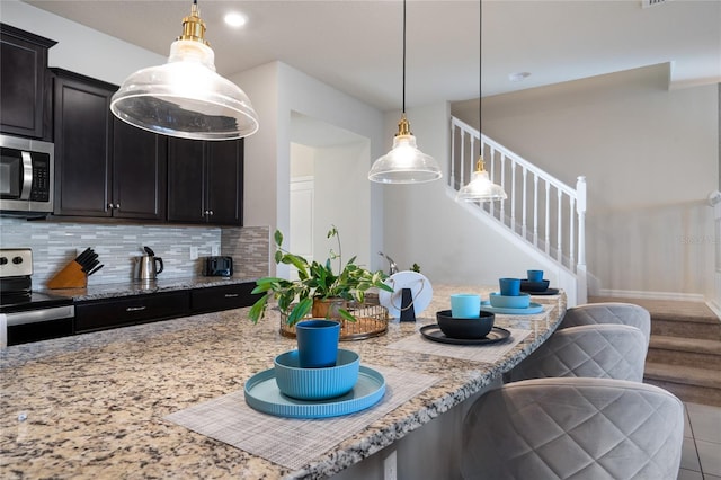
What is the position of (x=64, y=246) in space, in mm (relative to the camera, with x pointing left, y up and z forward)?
(2115, -44, 3072)

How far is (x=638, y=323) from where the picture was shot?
1.99m

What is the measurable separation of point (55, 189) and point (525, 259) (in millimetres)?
4007

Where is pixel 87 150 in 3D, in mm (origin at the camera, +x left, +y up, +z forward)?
(1857, 609, 2920)

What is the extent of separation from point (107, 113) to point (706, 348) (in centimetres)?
482

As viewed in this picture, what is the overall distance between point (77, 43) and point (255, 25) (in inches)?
50.9

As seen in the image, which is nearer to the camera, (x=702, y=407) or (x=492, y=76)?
(x=702, y=407)

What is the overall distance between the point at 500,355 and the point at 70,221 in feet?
9.63

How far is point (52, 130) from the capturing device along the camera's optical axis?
2740mm

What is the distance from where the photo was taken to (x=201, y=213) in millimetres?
3670

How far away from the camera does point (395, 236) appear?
5.23 meters

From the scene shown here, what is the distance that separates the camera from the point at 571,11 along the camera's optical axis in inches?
117

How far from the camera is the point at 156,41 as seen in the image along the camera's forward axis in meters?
3.38

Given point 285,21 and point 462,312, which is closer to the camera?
point 462,312

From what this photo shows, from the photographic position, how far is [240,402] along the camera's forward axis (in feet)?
2.66

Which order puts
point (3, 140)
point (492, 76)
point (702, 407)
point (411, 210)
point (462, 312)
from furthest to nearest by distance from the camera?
point (411, 210), point (492, 76), point (702, 407), point (3, 140), point (462, 312)

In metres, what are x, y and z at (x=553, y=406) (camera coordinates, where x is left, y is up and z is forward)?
(-0.45, -0.39, 1.00)

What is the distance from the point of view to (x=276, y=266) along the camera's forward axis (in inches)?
149

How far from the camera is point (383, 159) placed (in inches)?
87.4

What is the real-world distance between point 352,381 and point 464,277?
13.5 ft

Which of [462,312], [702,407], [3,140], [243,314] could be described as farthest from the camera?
[702,407]

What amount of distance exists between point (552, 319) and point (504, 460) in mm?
810

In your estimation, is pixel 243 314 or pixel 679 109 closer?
pixel 243 314
